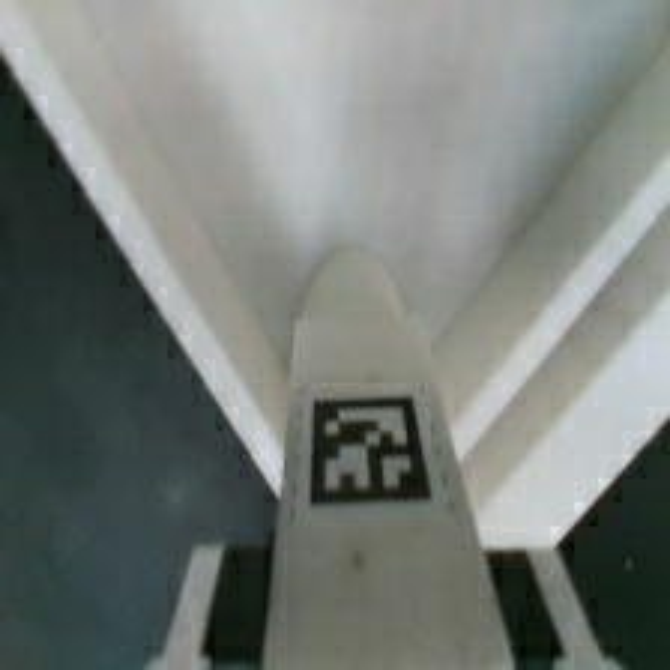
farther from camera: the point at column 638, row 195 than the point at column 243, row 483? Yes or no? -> No.
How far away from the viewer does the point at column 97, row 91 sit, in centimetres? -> 11.1
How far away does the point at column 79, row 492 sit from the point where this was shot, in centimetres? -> 15.5
